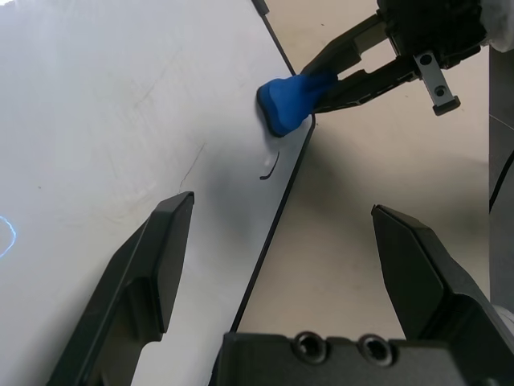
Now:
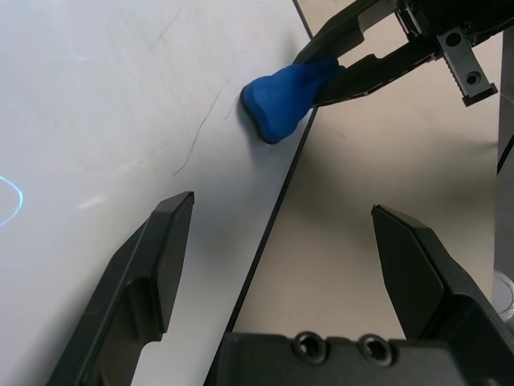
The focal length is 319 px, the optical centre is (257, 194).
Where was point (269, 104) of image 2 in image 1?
moved
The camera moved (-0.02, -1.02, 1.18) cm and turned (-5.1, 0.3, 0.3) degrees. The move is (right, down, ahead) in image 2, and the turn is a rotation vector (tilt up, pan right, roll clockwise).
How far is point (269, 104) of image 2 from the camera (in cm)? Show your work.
Match in image 1: it moved, so can't triangulate
Estimated depth ~ 19.4 cm
